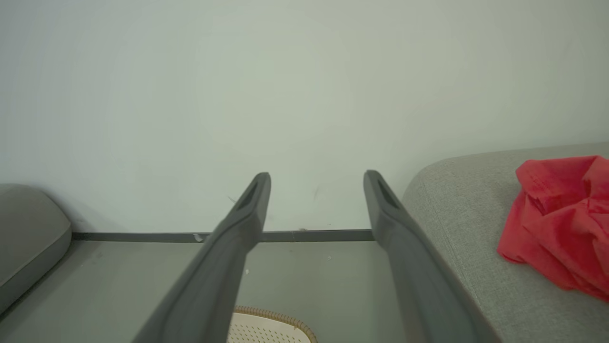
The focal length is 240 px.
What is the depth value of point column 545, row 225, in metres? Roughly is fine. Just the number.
0.18
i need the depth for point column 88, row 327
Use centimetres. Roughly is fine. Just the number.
60
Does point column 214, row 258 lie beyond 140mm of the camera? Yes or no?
no
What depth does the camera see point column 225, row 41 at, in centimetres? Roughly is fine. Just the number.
46
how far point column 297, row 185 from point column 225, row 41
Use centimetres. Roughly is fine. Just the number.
37
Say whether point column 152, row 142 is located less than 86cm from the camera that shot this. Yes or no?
yes
